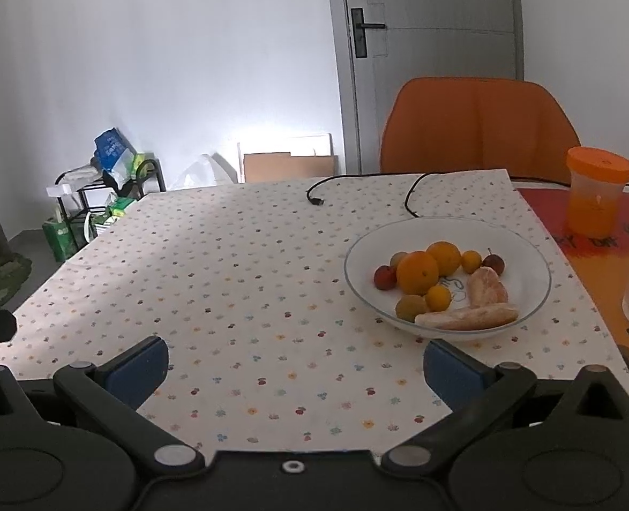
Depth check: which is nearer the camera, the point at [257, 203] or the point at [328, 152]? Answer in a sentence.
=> Out of the point at [257, 203] and the point at [328, 152], closest to the camera is the point at [257, 203].
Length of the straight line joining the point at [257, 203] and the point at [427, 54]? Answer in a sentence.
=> In the real scene, the point at [257, 203] and the point at [427, 54] are separated by 1.39 m, point to point.
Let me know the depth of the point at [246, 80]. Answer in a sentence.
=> The depth of the point at [246, 80] is 1.77 m.
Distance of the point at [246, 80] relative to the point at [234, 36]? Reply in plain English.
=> Straight-line distance, the point at [234, 36] to the point at [246, 80]: 0.23 m.
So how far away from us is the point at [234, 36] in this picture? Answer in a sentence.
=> The range from the camera to the point at [234, 36] is 1.67 m.
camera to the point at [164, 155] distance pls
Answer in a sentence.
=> The point at [164, 155] is at a depth of 2.01 m.
